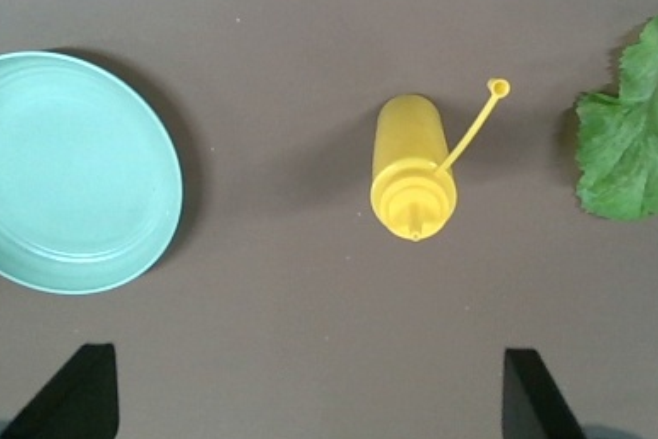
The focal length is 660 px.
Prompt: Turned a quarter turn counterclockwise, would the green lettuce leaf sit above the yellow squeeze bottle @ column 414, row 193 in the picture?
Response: Yes.

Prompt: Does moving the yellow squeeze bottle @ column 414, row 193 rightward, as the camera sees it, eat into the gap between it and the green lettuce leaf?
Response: Yes.

